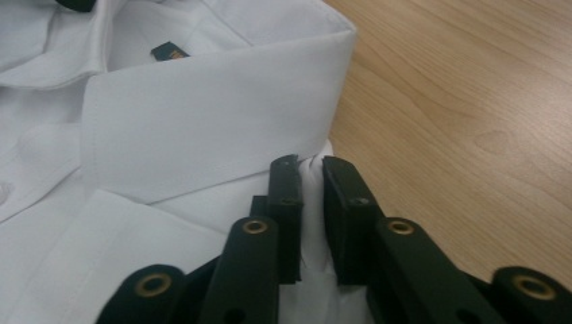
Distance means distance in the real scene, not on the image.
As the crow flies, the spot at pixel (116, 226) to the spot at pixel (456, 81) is 15.6 cm.
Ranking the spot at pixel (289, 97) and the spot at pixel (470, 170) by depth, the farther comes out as the spot at pixel (470, 170).
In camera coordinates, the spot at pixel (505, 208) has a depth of 11.1 cm.
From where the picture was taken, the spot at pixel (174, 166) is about 8.7 cm away.
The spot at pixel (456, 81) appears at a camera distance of 14.1 cm.
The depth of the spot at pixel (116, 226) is 9.1 cm.
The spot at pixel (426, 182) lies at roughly 11.6 cm from the camera.
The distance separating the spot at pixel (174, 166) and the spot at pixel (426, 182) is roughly 9.4 cm.
